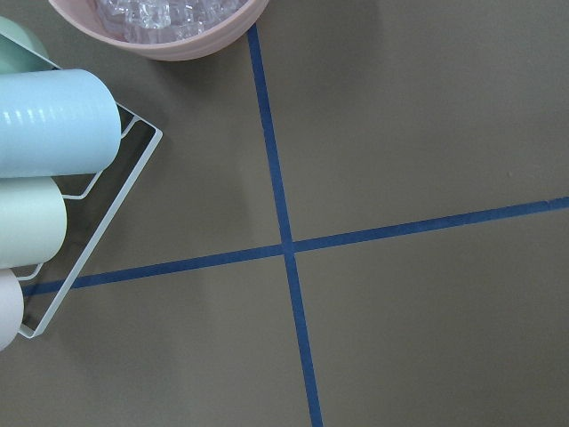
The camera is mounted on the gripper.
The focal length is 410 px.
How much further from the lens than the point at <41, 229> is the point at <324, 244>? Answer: Approximately 4 inches.
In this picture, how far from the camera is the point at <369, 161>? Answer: Approximately 15 inches.
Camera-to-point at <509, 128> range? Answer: Approximately 15 inches.
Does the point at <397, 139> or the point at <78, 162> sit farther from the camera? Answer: The point at <397, 139>.
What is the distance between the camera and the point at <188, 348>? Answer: Approximately 15 inches.
